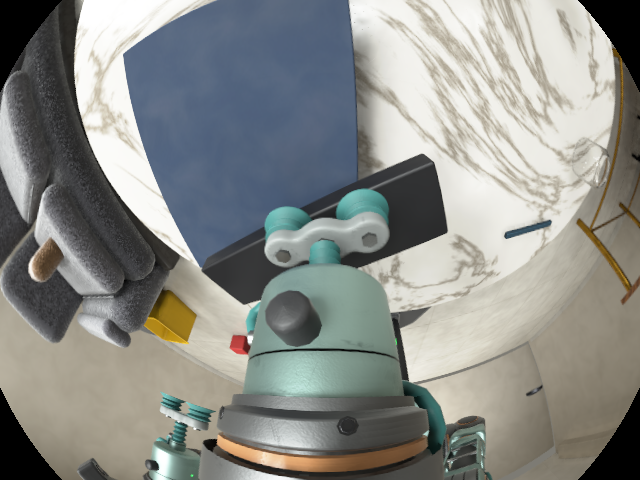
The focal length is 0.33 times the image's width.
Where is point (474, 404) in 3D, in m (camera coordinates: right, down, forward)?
(3.110, 3.312, 2.531)

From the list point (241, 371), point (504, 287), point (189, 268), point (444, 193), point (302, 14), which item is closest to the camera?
point (302, 14)

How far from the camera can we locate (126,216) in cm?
66.8

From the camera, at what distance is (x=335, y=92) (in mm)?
137

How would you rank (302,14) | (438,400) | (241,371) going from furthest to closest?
(438,400), (241,371), (302,14)

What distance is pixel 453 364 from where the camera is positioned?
2534mm

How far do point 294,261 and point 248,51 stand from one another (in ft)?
0.540

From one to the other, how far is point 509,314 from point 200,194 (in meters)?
2.645

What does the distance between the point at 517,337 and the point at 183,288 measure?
4.570 meters

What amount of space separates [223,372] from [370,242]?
3866 millimetres

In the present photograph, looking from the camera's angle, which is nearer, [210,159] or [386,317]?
[386,317]

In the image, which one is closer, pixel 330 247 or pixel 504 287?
pixel 330 247

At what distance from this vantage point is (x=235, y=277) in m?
0.172

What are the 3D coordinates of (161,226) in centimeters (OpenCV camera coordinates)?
(-24.9, -2.1, 26.9)

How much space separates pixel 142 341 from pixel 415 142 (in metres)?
2.954

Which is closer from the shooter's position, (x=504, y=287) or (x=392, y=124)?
(x=392, y=124)

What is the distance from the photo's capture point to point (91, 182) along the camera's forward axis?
0.471 meters

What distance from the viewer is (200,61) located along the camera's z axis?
11.2 cm

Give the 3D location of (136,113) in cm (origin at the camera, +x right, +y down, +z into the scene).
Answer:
(-18.7, -12.9, 13.1)

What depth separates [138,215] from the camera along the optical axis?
0.255 m

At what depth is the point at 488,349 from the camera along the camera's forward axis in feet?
7.501

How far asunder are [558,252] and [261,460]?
217.2 cm

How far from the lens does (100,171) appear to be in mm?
519
